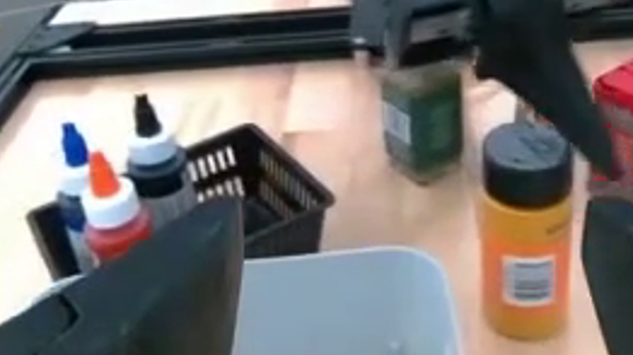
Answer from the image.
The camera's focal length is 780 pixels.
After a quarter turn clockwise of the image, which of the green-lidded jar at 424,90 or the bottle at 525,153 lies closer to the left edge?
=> The bottle.
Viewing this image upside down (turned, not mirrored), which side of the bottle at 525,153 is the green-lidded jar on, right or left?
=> Right.
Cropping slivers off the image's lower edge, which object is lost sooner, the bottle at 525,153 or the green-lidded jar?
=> The bottle.
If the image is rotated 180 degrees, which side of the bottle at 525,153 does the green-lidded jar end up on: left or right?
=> Right.
